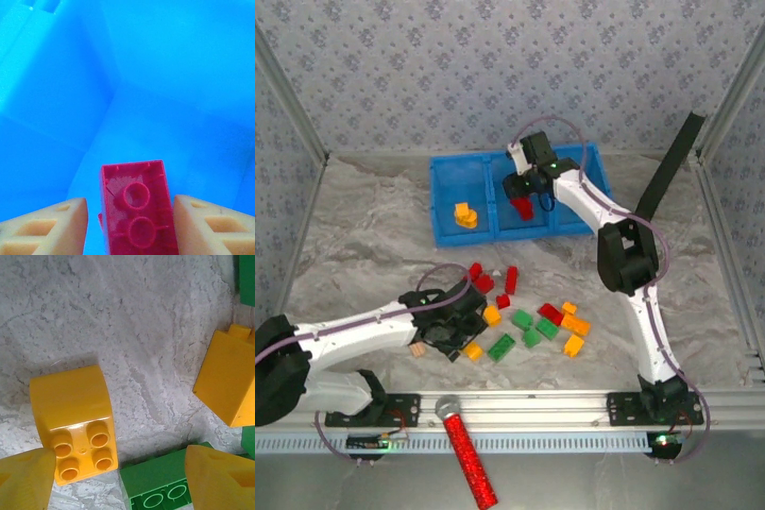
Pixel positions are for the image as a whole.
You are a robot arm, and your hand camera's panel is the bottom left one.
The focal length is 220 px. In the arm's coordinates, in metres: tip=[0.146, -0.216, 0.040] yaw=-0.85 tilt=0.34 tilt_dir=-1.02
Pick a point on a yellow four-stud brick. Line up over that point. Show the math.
Yellow four-stud brick: at (75, 422)
Spot straight below the gripper: (111, 442)
Offset right in the image ≈ -0.014 m
Offset up in the image ≈ 0.015 m
Image right, in the arm's axes = (cos(yaw), sin(yaw)) = (cos(-0.85), sin(-0.85)) = (0.660, -0.751)
Image up, in the arm's axes = (-sin(yaw), cos(yaw)) = (0.751, 0.660)
Move = offset right × image right + offset up × image up = -0.014 × (0.660, -0.751) + 0.015 × (0.751, 0.660) = (0.002, 0.020) m
Target = tip + move = (0.146, -0.216) + (0.002, 0.020) = (0.148, -0.196) m
Distance to move = √(0.002² + 0.020²) = 0.02010 m
Lined up already (within 0.02 m)? 0.02010 ≥ 0.02, so no
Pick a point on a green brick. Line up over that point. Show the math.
Green brick: at (157, 493)
Spot straight below the gripper: (111, 442)
Offset right in the image ≈ 0.028 m
Offset up in the image ≈ -0.051 m
Image right, in the arm's axes = (cos(yaw), sin(yaw)) = (cos(-0.85), sin(-0.85)) = (0.660, -0.751)
Image up, in the arm's axes = (-sin(yaw), cos(yaw)) = (0.751, 0.660)
Move = offset right × image right + offset up × image up = 0.028 × (0.660, -0.751) + (-0.051) × (0.751, 0.660) = (-0.020, -0.055) m
Target = tip + move = (0.146, -0.216) + (-0.020, -0.055) = (0.126, -0.271) m
Distance to move = √((-0.020)² + (-0.055)²) = 0.059 m
Lined up already (within 0.02 m)? 0.059 ≥ 0.02, so no
